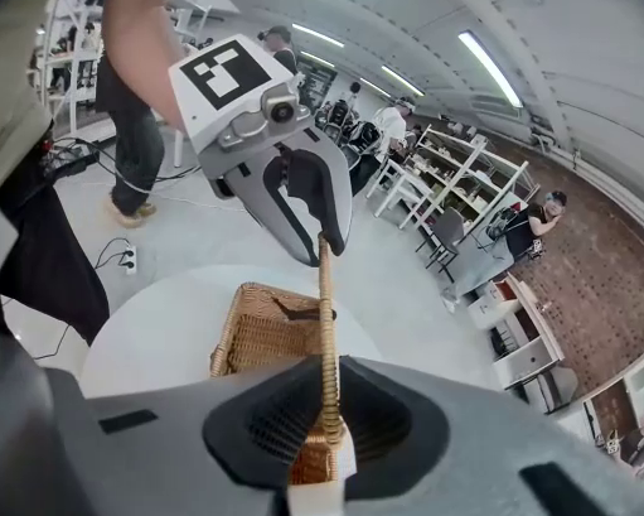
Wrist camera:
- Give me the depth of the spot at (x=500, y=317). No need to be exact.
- 190 centimetres
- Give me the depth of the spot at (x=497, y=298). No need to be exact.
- 176 centimetres
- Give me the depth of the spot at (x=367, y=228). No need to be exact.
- 244 centimetres
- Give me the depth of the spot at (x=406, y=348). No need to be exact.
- 130 centimetres
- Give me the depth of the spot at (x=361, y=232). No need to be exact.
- 228 centimetres
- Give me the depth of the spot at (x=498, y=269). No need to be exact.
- 160 centimetres
